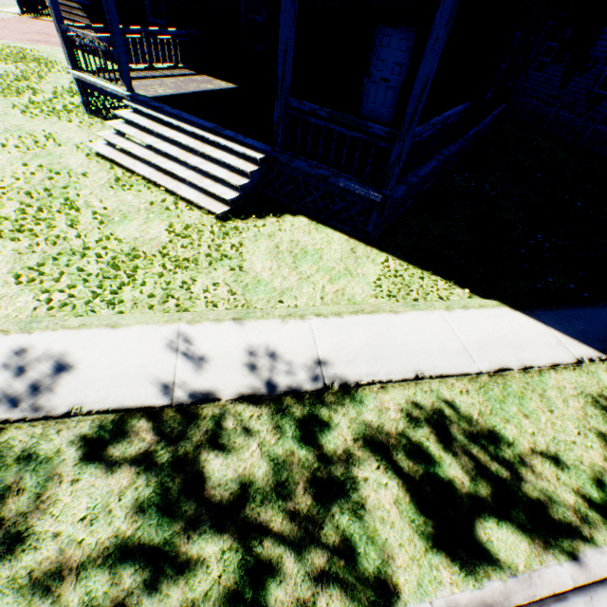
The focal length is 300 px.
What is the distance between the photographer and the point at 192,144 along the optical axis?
22.4 feet

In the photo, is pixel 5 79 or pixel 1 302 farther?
pixel 5 79

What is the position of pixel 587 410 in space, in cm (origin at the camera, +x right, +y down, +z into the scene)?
(373, 140, 398)

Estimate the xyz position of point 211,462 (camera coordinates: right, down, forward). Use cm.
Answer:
(-90, 155, 296)

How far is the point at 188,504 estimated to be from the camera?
8.87 ft

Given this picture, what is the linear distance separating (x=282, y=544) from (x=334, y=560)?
46 centimetres

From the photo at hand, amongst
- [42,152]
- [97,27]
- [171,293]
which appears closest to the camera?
[171,293]

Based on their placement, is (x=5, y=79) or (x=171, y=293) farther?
(x=5, y=79)

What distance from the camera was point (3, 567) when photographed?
2277 millimetres

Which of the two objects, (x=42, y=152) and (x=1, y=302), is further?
(x=42, y=152)

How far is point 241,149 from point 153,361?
4.91 metres

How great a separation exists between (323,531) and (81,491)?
2.16 meters

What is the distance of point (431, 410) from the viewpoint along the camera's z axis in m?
3.68

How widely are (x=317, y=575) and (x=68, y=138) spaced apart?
421 inches

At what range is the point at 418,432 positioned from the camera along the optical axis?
3455mm

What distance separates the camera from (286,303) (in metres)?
4.79

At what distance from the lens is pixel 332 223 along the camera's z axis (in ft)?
21.7

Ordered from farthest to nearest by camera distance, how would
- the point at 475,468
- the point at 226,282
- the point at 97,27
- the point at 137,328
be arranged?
the point at 97,27
the point at 226,282
the point at 137,328
the point at 475,468

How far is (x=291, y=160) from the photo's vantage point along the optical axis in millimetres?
6152

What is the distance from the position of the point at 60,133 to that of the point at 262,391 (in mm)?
9534

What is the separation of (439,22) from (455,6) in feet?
0.70

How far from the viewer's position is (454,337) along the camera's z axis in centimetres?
461

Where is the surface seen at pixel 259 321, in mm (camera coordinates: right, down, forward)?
(-628, 250, 4324)
